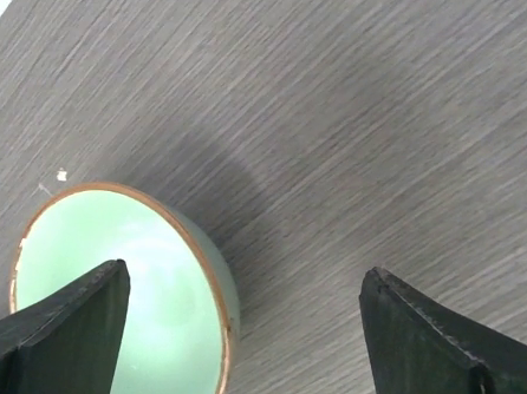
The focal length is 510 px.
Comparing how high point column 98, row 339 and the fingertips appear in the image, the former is lower.
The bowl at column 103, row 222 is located 106 millimeters from the end effector's fingertips.
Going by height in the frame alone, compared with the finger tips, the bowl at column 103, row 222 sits higher.
